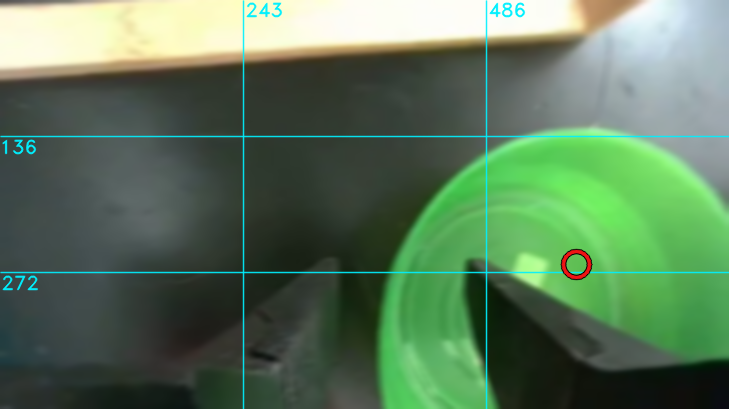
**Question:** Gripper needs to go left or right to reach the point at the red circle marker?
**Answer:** For the point at the red circle marker, it's right.

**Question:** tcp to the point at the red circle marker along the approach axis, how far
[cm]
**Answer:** The point at the red circle marker is 4.4cm ahead.

